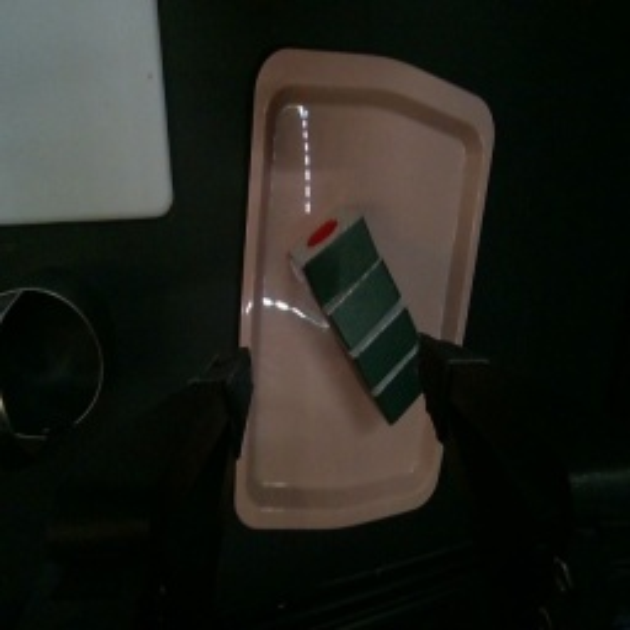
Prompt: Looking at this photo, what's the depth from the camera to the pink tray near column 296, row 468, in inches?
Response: 10.6

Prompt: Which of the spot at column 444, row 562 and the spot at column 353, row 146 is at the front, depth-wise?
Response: spot at column 353, row 146

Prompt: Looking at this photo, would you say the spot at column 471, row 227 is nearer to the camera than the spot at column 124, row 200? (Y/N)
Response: N.

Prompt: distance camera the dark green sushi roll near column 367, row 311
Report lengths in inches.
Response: 8.8

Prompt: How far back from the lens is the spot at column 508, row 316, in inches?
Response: 11.4

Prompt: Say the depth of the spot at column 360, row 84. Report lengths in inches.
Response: 8.4

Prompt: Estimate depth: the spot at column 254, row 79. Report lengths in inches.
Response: 8.1

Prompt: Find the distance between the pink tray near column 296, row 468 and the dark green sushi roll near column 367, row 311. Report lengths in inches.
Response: 4.1

